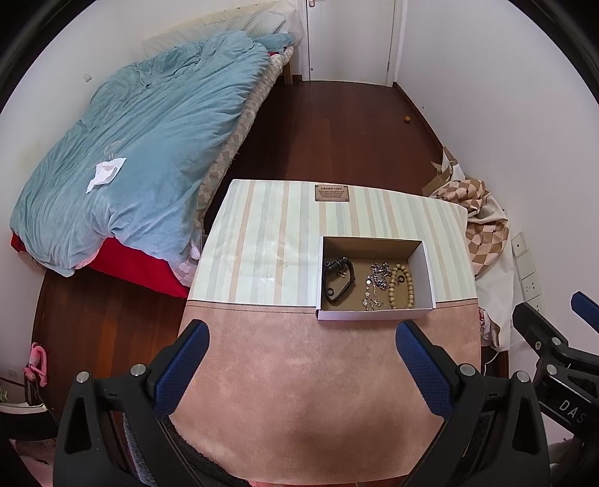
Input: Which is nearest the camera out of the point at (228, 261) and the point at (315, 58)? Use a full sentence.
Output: In the depth comparison of the point at (228, 261) and the point at (315, 58), the closer one is the point at (228, 261).
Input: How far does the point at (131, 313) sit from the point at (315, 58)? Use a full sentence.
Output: The estimated distance from the point at (131, 313) to the point at (315, 58) is 2.465 meters.
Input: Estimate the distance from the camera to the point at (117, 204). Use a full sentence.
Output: From where the picture was taken, the point at (117, 204) is about 0.338 meters away.
